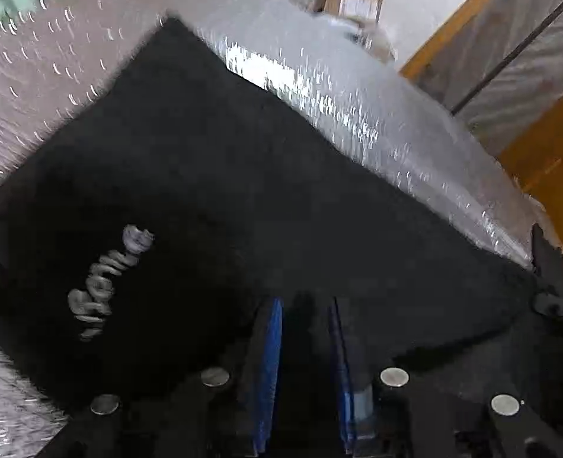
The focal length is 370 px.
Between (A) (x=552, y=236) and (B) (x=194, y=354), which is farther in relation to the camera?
(A) (x=552, y=236)

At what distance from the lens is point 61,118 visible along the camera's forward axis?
0.476 ft

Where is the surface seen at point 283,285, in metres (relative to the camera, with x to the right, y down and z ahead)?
(0.001, 0.022, 0.140)

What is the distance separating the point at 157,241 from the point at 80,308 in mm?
38

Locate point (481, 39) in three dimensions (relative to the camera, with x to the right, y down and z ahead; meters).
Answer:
(0.924, -0.880, 1.341)

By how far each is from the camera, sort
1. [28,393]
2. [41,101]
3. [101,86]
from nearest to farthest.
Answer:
[28,393]
[41,101]
[101,86]

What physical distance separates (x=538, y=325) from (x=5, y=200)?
1.228 ft

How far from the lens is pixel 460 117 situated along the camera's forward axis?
1.657 metres

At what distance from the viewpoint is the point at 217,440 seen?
65mm

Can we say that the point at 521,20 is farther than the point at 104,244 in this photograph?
Yes

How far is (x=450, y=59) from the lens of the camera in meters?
1.448

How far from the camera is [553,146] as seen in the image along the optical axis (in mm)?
1349

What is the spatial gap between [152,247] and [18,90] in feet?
0.385

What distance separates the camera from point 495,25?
1.273m

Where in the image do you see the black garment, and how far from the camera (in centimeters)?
(192, 197), 14.3 centimeters

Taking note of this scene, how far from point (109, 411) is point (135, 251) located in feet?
0.206

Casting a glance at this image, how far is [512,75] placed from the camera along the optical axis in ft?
4.679

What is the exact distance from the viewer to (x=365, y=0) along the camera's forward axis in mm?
1029
